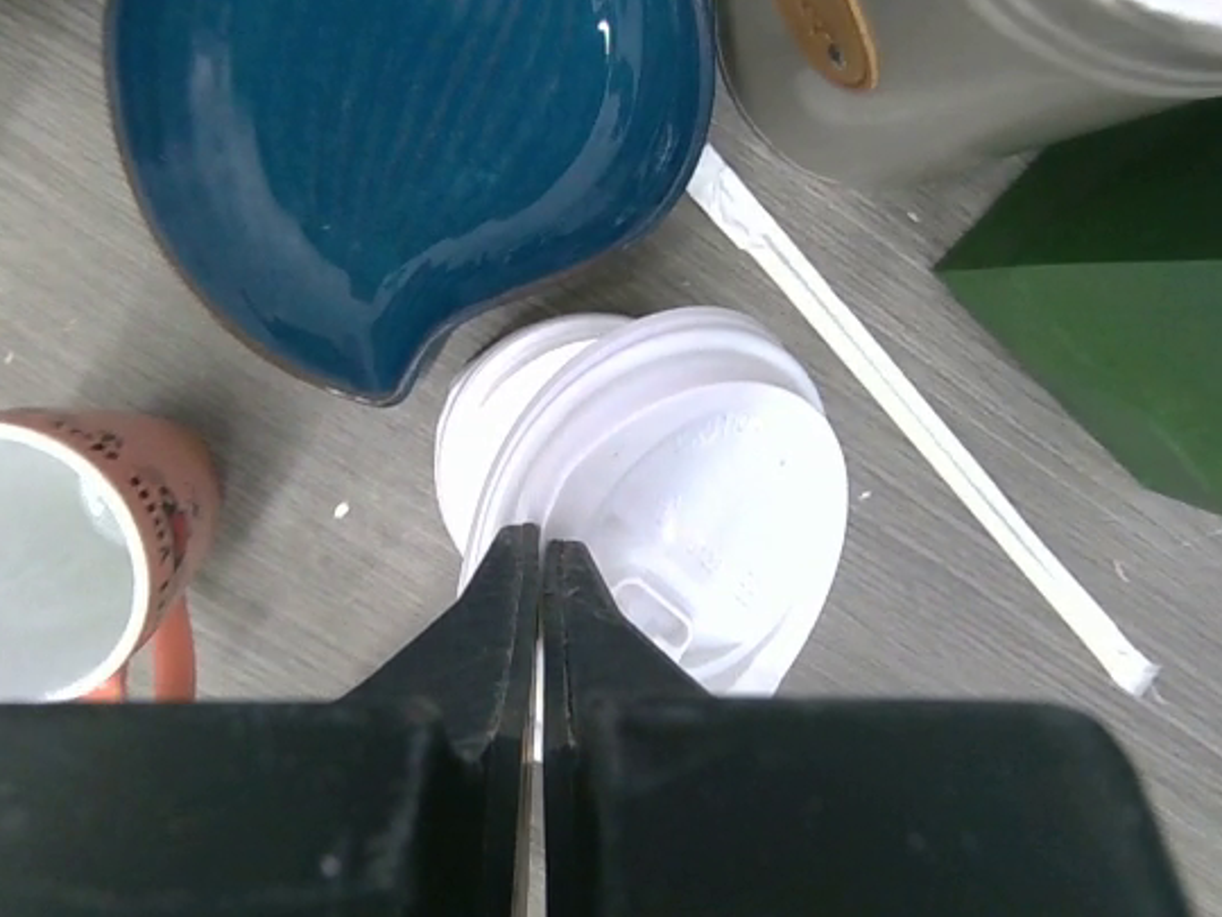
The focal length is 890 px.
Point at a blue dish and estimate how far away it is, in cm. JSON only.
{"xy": [390, 116], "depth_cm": 25.1}
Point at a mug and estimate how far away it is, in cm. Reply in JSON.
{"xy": [23, 546], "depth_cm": 24.7}
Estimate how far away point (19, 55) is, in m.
0.262
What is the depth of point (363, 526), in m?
0.291
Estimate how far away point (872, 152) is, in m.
0.237
